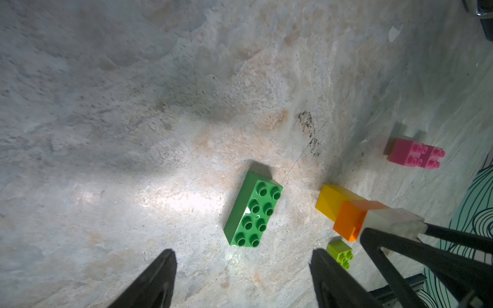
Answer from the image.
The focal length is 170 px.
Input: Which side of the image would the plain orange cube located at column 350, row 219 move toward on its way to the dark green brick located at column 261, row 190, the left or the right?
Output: Left
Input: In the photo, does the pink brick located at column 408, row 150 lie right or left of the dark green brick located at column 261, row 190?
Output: Right
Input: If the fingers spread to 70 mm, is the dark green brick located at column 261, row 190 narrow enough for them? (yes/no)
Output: Yes
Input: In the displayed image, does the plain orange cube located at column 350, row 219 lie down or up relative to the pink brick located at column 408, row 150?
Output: Down
